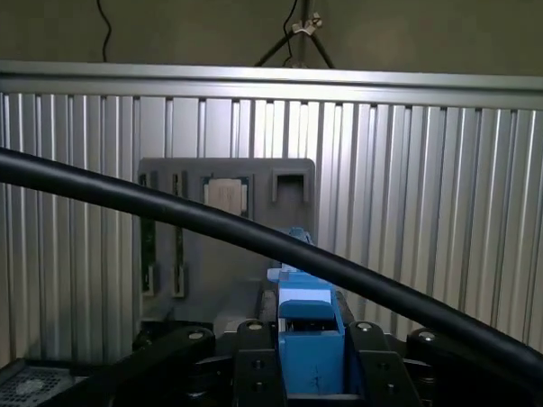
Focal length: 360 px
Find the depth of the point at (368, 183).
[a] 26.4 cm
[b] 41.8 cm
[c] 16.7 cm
b
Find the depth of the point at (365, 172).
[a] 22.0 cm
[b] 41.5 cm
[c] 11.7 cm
b
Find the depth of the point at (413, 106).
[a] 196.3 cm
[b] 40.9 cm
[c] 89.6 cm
b
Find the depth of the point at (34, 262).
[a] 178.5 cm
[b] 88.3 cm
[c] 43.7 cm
c
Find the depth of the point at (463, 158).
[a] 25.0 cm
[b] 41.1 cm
b
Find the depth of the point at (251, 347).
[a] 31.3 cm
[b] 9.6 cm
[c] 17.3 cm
b
